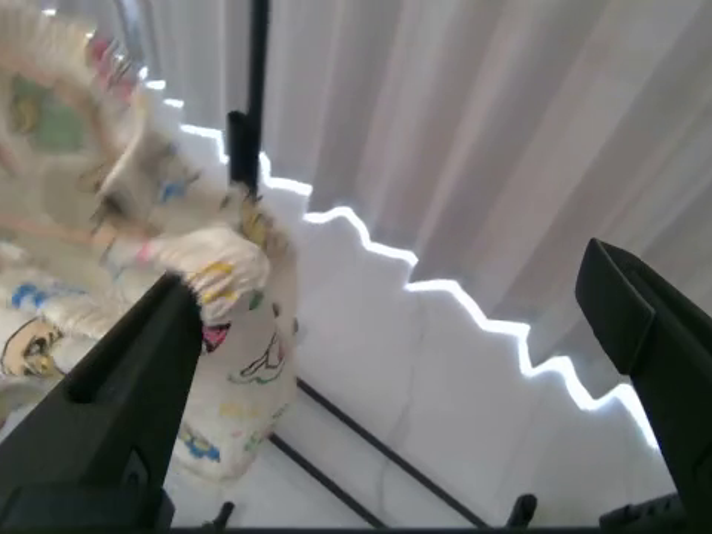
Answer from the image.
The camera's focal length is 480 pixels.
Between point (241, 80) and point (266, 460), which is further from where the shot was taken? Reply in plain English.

I'd go with point (241, 80).

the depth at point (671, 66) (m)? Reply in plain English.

About 0.718 m.

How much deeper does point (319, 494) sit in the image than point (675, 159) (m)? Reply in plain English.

My estimate is 0.226 m.

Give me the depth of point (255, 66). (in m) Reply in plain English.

0.576 m or so.

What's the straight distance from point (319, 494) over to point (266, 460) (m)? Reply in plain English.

Approximately 0.136 m.

